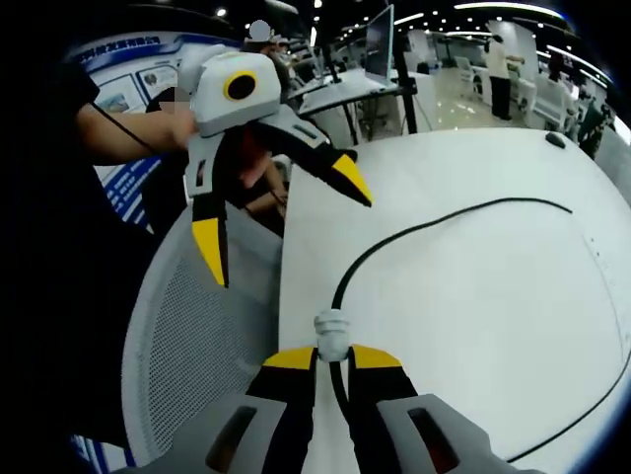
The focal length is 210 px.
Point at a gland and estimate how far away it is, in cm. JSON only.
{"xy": [332, 333], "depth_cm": 11.3}
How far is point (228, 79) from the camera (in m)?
0.098
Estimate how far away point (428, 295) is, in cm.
22.8
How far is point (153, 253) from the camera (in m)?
0.213
